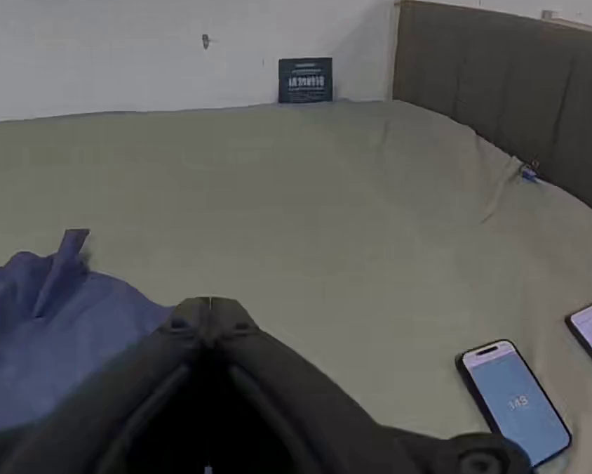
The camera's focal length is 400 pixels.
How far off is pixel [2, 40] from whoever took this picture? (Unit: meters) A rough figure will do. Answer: It's about 0.80 meters away.
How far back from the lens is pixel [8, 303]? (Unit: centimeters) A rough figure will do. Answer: It's about 37 centimeters away.
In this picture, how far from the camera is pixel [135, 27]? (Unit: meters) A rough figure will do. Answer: The camera is 0.92 meters from pixel [135, 27].
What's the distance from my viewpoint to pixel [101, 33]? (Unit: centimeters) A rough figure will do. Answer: That's 89 centimeters.
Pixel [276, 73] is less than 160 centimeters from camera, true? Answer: yes
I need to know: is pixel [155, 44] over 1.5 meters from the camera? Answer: no
